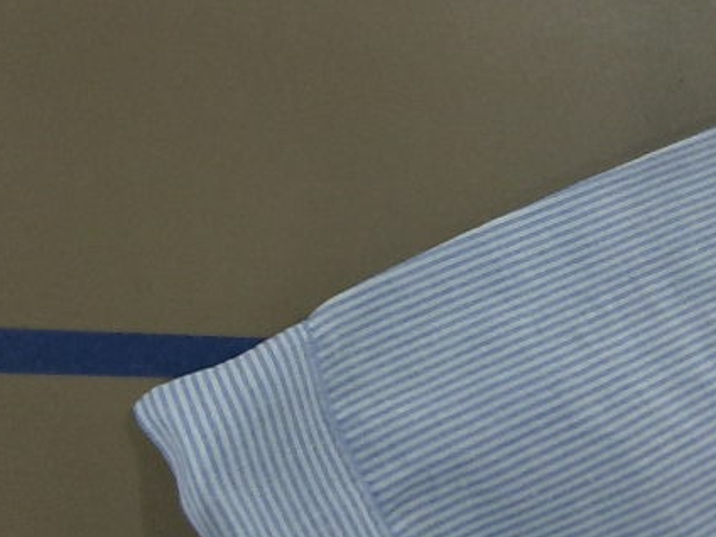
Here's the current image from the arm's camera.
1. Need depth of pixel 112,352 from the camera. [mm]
About 178 mm from the camera.
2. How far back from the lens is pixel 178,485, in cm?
Maybe 17.6 cm.
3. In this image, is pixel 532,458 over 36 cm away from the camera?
No
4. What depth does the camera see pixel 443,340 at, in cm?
That's 19.4 cm.
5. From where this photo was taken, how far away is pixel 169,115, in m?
Estimated at 0.188 m.
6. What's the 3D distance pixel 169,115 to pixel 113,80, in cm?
Estimated: 1.6 cm.
